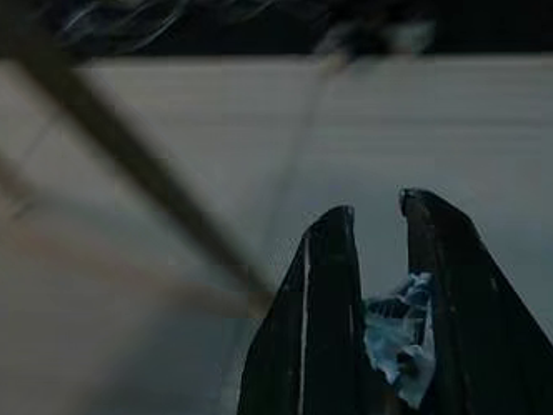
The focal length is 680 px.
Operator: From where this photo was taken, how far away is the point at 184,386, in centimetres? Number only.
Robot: 96.8
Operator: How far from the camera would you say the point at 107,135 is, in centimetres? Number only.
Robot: 71.3
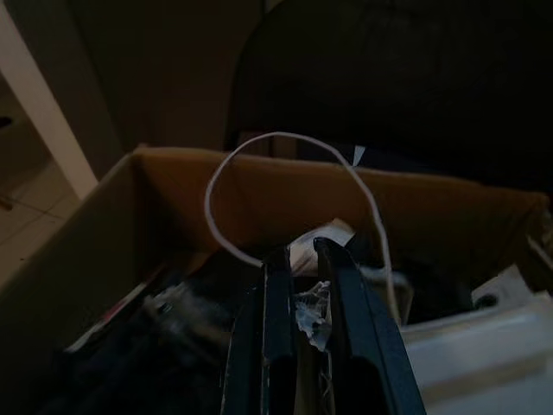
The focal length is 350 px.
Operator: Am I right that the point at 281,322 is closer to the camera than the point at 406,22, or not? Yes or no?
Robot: Yes.
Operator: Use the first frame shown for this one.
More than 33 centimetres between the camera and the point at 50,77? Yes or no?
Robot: Yes.
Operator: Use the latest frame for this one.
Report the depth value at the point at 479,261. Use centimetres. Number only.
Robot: 36.0
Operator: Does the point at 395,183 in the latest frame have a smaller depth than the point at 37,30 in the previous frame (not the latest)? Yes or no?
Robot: Yes.
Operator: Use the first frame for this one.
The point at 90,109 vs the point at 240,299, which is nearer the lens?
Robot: point at 90,109
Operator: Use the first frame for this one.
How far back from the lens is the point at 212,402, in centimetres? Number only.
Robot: 94.7
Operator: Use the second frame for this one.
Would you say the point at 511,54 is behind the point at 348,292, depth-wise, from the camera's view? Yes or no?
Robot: Yes.
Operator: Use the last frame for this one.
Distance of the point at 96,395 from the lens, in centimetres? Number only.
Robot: 27.4
